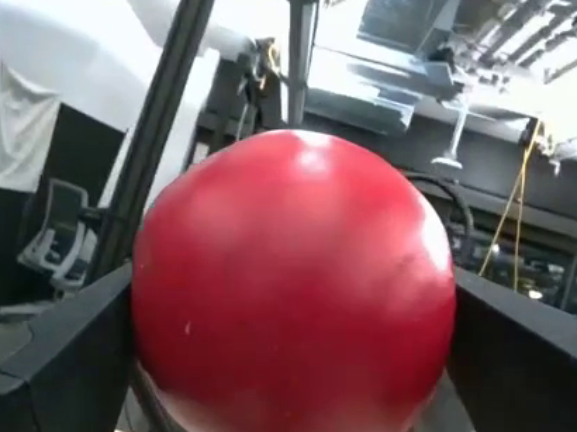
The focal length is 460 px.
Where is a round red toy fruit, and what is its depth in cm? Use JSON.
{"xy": [294, 300], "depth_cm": 7.2}
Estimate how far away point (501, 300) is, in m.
0.09
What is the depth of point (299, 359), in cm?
7.2
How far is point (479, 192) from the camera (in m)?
4.40
